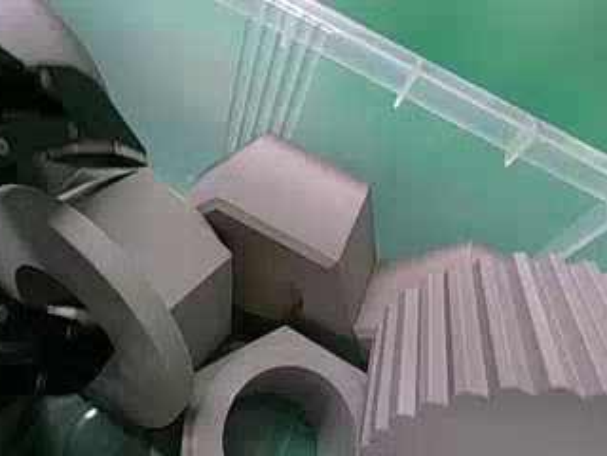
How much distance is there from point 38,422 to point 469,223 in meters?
0.208

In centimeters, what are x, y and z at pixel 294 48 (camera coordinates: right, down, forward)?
(-0.3, -6.8, 15.5)

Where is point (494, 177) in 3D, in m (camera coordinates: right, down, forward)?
(0.077, -0.020, 0.163)

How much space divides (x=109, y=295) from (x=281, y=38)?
0.355 feet

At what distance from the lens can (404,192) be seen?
18.5 centimetres

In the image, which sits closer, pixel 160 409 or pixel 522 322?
pixel 522 322

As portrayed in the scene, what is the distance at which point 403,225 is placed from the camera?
0.199 m

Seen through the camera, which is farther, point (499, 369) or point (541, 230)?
point (541, 230)

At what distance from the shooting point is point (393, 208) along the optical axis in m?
0.194

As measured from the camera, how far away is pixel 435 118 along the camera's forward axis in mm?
155

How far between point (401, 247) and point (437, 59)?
1.081 ft

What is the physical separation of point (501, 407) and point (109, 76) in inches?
8.31

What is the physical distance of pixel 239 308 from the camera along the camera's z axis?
0.198m

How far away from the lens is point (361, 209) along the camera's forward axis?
0.556 ft

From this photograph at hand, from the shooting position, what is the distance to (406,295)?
5.67 inches

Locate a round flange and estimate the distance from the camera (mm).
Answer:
(150, 322), 126 mm

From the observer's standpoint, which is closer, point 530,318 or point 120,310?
point 530,318

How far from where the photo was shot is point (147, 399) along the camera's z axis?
0.149 meters
